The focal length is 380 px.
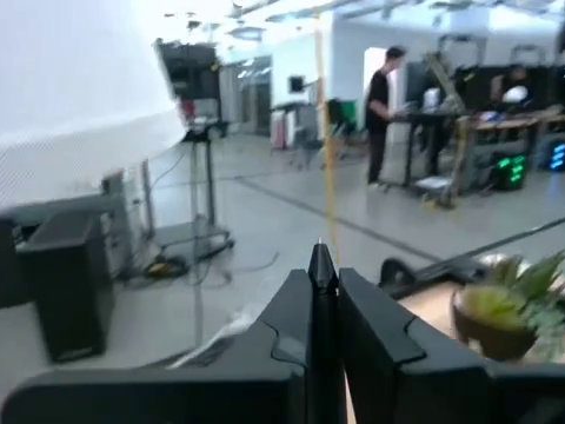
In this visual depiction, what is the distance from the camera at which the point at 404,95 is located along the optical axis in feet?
14.18

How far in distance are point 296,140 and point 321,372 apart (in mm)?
5138

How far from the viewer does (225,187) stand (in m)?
4.93

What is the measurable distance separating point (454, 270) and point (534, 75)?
4.82m

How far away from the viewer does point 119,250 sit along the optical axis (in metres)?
2.60

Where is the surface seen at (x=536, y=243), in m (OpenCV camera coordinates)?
(2.030, 0.250, 3.021)

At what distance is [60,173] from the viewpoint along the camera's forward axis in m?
0.11

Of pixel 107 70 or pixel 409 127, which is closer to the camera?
pixel 107 70

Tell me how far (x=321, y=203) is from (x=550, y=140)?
115.13 inches

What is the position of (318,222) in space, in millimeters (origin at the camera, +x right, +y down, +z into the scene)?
(340, 96, 3627)

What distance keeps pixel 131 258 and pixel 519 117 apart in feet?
13.98

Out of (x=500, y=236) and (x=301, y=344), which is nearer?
(x=301, y=344)

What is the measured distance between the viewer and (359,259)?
275.7 centimetres

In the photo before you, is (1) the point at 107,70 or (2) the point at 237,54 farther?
(2) the point at 237,54

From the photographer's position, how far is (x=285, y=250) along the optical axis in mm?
3013

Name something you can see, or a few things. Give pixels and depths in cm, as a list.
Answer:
- pen (323, 262): 10.6 cm

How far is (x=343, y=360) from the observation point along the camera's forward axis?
0.300 ft

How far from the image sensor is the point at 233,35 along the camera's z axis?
4.64 metres
